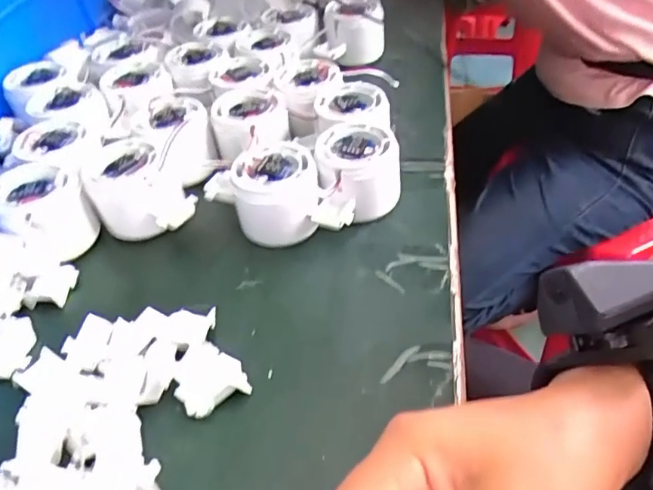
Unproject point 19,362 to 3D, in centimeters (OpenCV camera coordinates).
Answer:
(-17.9, 6.8, 34.4)

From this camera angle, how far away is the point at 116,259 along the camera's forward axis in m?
0.40

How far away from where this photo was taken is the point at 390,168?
381 mm

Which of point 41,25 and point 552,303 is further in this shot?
point 41,25

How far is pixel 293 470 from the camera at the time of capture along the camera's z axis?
0.947 ft

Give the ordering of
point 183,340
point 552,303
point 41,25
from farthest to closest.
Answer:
point 41,25, point 183,340, point 552,303

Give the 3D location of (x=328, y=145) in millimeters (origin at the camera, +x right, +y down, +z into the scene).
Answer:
(1, -69, 393)

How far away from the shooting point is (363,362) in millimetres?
323

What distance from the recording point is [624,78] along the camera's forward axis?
69.7 cm

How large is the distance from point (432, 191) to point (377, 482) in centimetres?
27.3

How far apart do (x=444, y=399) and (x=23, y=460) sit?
0.21 metres

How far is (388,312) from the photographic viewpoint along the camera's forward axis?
0.35 m

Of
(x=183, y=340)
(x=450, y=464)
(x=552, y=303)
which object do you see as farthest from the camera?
(x=183, y=340)

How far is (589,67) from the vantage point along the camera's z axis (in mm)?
728

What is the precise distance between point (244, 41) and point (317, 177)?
0.800ft

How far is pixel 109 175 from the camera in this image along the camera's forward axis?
1.291 ft

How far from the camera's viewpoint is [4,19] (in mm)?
489

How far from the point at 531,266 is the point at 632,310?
0.54 metres

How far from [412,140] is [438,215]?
10.9 cm

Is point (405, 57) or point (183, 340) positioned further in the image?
point (405, 57)

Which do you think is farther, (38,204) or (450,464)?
(38,204)

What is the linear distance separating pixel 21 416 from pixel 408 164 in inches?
12.12

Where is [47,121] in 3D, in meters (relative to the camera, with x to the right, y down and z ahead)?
(-0.216, -0.096, 0.455)
